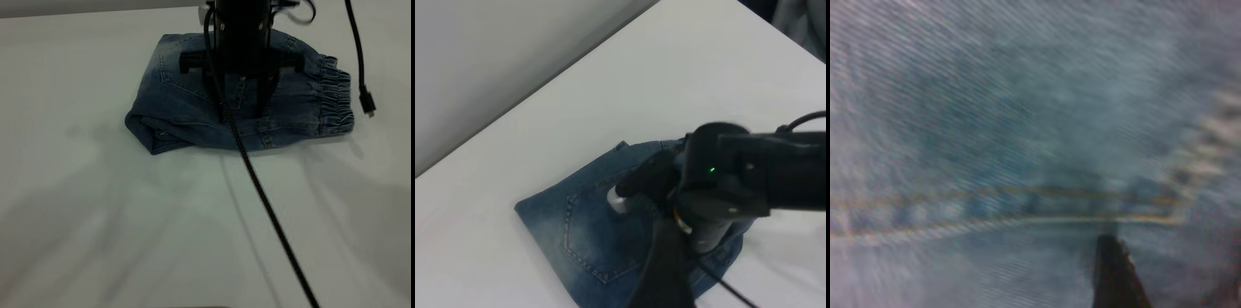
From the lens, point [662, 236] is about 0.11 m away.
From where the picture was taken, point [678, 252] is about 0.10 m away.
From the viewpoint of this photo, point [676, 290] is 0.09 m away.
The distance from the camera to point [677, 256] is 0.10 m.
Going straight from point [662, 236] to point [654, 279] covers 0.02 m.
Measured from the camera, point [654, 279] is 0.09 m away.
